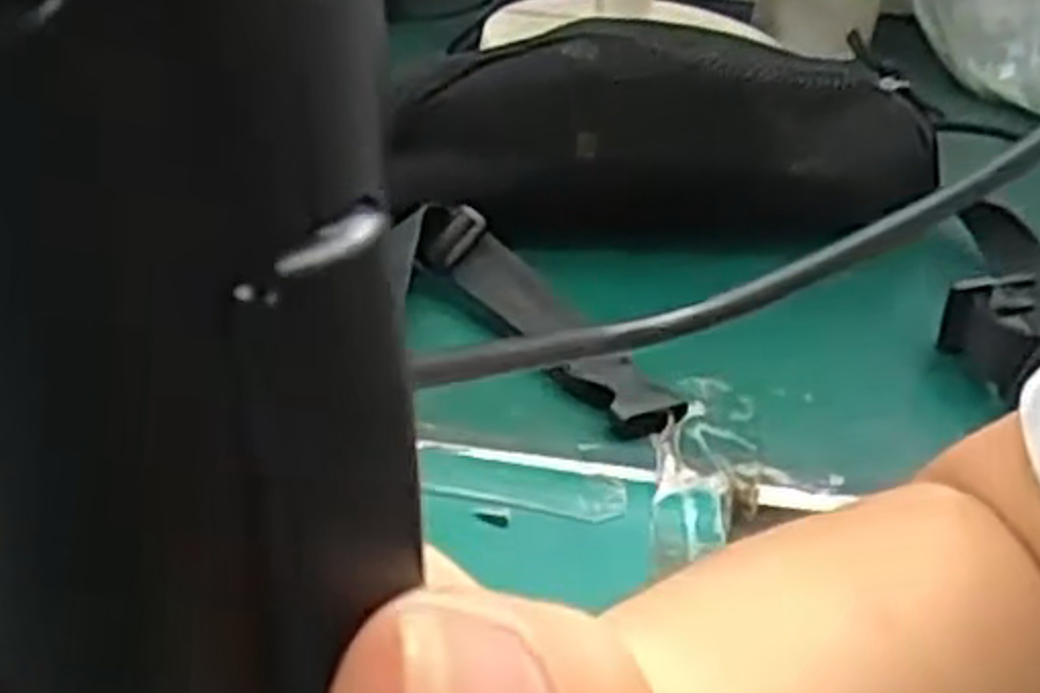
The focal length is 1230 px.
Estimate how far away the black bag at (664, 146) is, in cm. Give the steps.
Endpoints: (389, 129), (936, 139)
Physical size ~ 26.3 cm
Size in pixels = sqrt((936 - 389)**2 + (139 - 129)**2) = 547 px
Distance = focal length * physical size / size in pixels = 1230 * 26.3 / 547 = 59.1 cm
